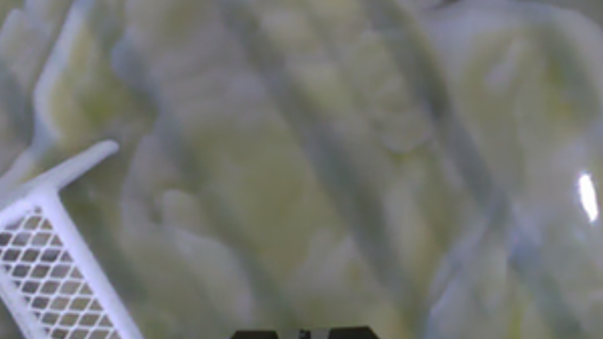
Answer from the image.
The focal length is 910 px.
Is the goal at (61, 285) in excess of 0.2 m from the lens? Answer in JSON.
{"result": true}
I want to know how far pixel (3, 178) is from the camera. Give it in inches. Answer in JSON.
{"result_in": 12.2}
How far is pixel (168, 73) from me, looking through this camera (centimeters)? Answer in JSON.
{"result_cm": 29.4}
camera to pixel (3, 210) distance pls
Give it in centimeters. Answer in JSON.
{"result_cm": 29.2}
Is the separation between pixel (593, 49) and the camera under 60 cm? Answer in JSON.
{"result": true}
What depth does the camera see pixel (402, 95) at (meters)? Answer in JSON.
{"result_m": 0.288}
